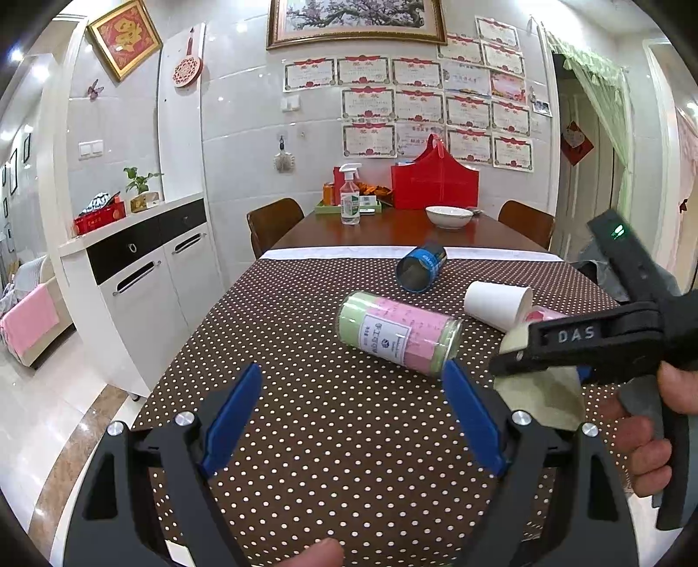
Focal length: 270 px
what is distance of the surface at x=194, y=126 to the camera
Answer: 1165mm
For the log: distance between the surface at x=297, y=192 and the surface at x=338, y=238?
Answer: 744mm
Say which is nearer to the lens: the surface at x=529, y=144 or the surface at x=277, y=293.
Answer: the surface at x=277, y=293
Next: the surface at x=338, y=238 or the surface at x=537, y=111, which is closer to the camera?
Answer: the surface at x=338, y=238
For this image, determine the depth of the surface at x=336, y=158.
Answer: 1271mm
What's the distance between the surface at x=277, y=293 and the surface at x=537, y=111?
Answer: 1688mm
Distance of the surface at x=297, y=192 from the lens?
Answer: 1359mm
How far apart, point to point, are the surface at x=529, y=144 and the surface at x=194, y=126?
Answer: 1956mm
